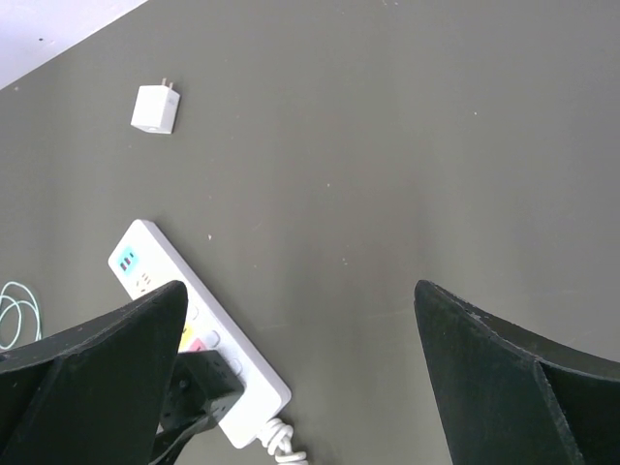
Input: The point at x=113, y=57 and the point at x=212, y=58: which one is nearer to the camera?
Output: the point at x=212, y=58
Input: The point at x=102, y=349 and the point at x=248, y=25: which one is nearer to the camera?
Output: the point at x=102, y=349
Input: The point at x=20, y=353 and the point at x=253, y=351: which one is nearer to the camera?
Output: the point at x=20, y=353
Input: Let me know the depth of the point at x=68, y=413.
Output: ~3.0 in
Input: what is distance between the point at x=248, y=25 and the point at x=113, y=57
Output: ~10.4 in
